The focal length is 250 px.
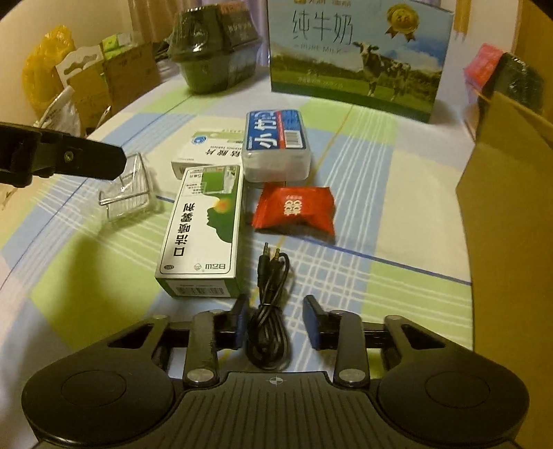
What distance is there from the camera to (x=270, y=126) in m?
0.21

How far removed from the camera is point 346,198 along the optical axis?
23.7 cm

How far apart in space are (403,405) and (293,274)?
0.495ft

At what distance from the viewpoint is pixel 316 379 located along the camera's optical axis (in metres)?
0.06

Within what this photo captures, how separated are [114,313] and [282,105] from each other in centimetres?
35.7

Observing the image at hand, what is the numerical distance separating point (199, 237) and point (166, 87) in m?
0.49

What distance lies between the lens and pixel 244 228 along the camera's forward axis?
0.722ft

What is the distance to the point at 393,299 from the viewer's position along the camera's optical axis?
174mm

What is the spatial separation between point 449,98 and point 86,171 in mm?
644

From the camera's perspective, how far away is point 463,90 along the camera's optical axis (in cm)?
39.5

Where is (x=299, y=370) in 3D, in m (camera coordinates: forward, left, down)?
(0.142, -0.014, 0.080)

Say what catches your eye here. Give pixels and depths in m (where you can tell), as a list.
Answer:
- coiled black audio cable (271,311)
- green-and-white box (204,227): 0.181 m
- blue-labelled clear case (276,145)
- red packet (294,210): 0.202 m

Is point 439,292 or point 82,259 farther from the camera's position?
point 82,259

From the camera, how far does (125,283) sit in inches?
7.36

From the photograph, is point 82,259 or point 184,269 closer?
point 184,269

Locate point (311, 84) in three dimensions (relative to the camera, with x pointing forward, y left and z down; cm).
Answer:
(36.6, -5.8, -25.1)

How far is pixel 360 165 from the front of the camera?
268mm

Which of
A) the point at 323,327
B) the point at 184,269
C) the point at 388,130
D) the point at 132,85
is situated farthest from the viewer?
the point at 132,85
